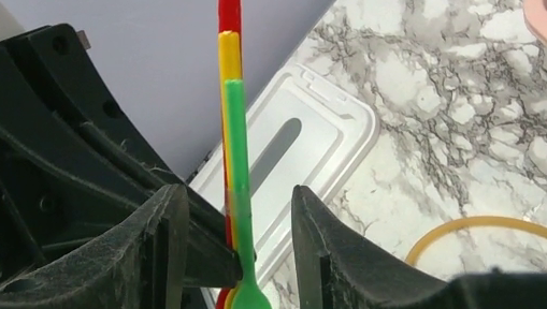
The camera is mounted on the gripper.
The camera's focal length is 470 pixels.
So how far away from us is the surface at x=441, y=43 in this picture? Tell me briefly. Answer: 50.7 centimetres or so.
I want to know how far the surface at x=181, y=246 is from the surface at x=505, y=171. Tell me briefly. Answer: ~35.5 centimetres
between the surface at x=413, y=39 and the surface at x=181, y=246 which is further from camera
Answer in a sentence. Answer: The surface at x=413, y=39 is further.
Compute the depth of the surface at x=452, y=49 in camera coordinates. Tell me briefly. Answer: Around 49.4 centimetres.
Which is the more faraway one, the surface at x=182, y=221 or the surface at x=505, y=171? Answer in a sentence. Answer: My answer is the surface at x=505, y=171.
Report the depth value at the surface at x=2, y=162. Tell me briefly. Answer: Estimated at 16.4 centimetres.
